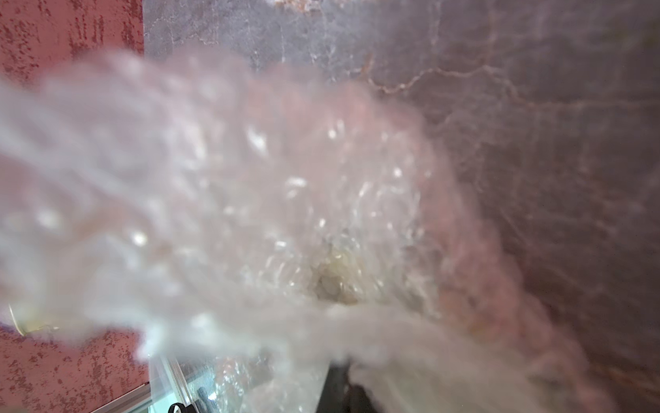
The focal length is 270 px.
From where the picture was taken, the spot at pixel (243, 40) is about 14.9 centimeters away.
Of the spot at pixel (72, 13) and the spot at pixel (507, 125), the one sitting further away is the spot at pixel (72, 13).
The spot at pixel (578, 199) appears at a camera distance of 5.8 centimeters.
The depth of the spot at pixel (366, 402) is 6.7 centimeters.
